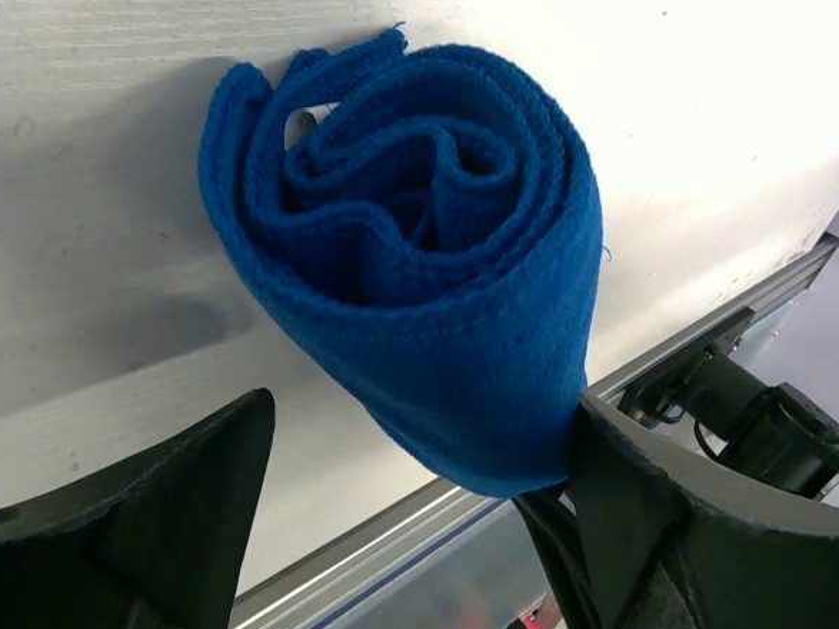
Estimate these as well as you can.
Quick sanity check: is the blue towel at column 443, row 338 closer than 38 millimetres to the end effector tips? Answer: Nope.
